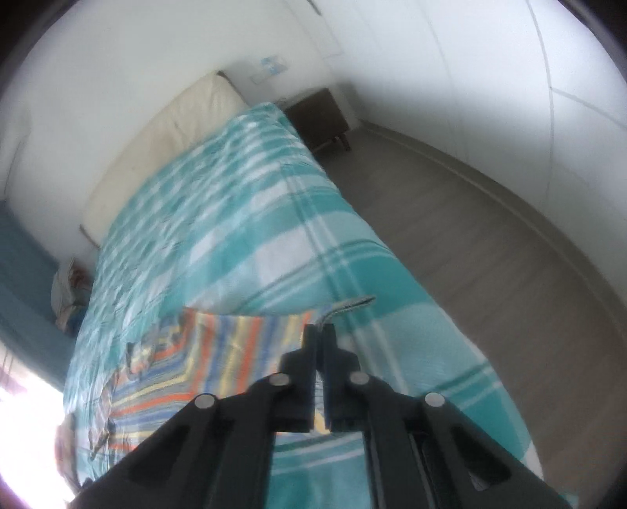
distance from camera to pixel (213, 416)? It's about 58 millimetres away.
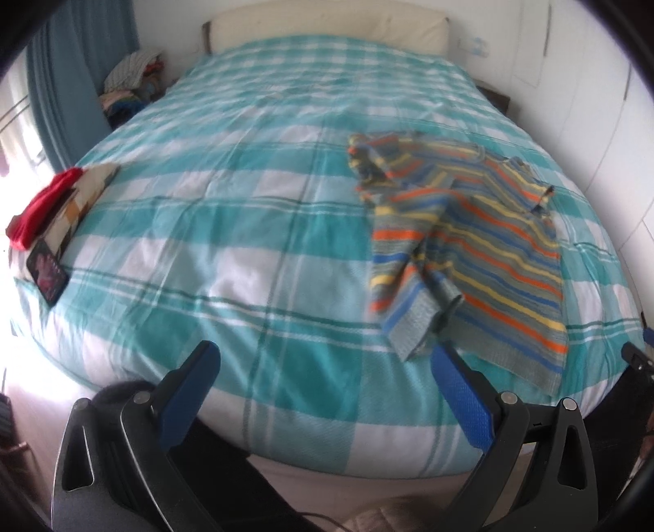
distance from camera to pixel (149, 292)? It's about 254 millimetres away.
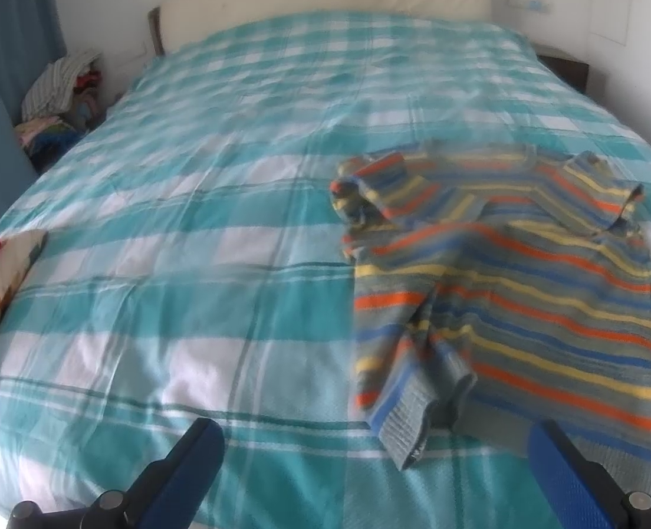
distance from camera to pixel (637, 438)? It's about 175 millimetres away.
